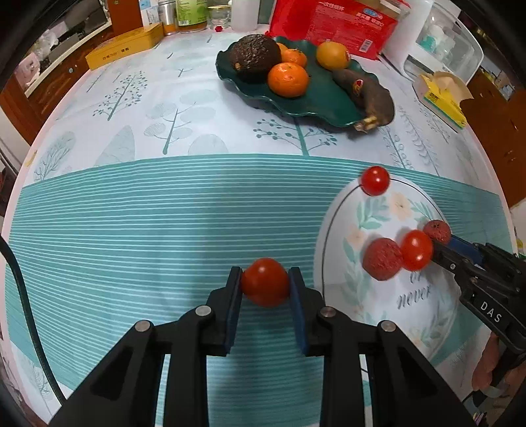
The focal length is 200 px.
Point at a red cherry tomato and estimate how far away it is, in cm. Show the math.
Pixel: (265, 286)
Edges: (249, 299), (284, 268)
Size in pixels = √((284 - 249)² + (299 - 268)²) = 47 px
True size ≈ 2.6 cm
Depth = focal length · true size / size in pixels = 200 · 2.6 / 47 = 11.1 cm
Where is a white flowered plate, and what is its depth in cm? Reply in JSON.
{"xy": [377, 309], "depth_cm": 13.2}
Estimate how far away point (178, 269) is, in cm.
12.9
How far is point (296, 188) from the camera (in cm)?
16.0
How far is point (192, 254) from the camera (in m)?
0.134
